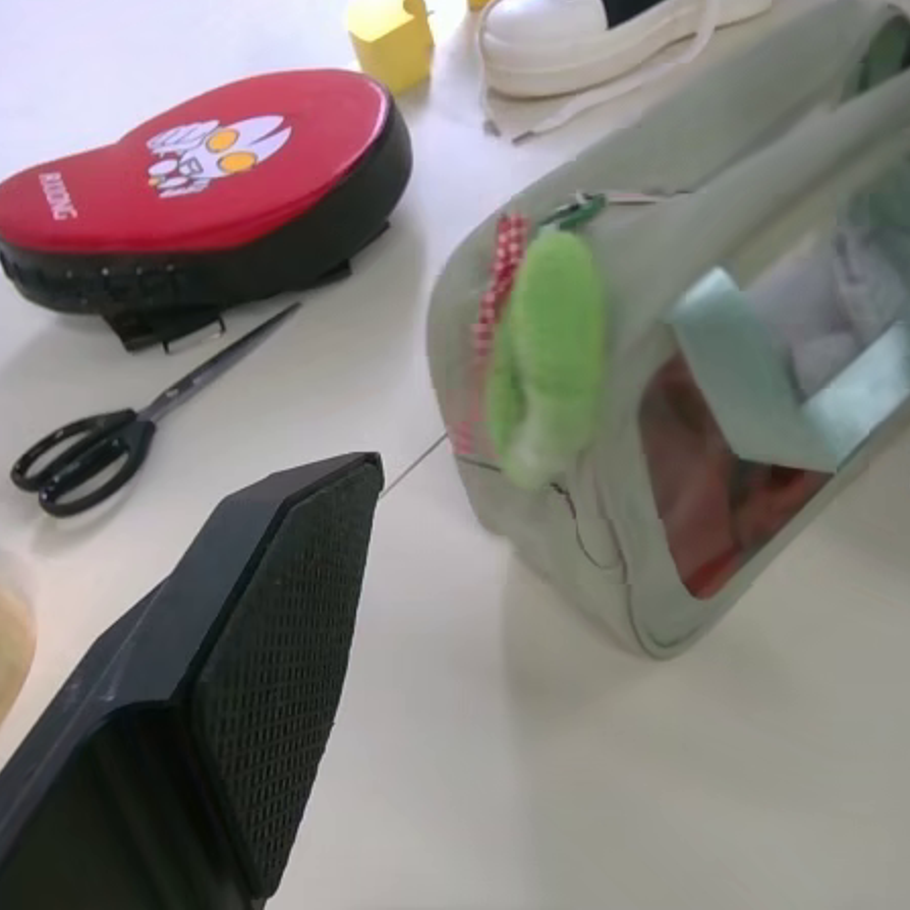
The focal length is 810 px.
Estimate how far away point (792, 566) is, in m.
0.30
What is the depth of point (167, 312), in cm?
45.2
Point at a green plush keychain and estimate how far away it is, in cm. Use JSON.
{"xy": [546, 359], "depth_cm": 19.0}
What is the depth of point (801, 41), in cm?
25.6
